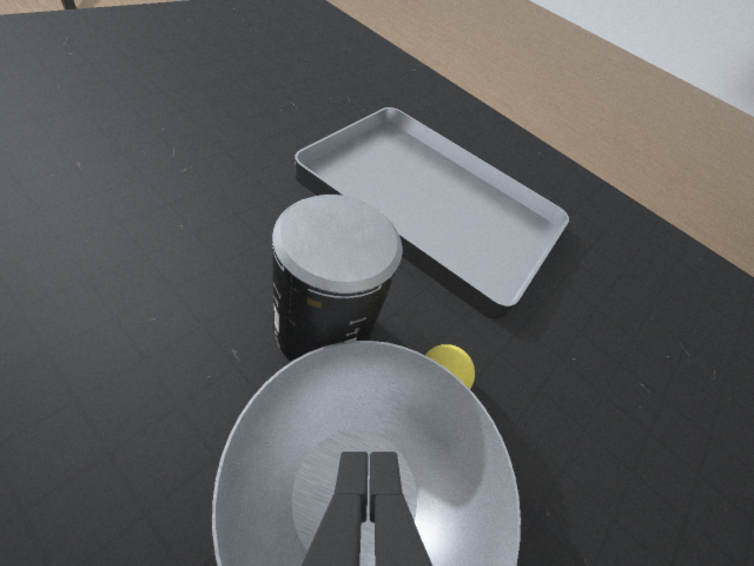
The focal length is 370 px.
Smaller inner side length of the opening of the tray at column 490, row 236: 17.7 centimetres
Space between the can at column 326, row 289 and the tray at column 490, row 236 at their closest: 7.5 centimetres
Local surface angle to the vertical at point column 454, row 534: 38°
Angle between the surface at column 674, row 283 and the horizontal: 0°
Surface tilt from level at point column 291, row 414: 54°
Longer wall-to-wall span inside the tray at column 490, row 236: 25.8 centimetres
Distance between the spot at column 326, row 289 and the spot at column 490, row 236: 26.4 centimetres
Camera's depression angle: 52°
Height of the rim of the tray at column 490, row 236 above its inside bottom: 2.0 centimetres
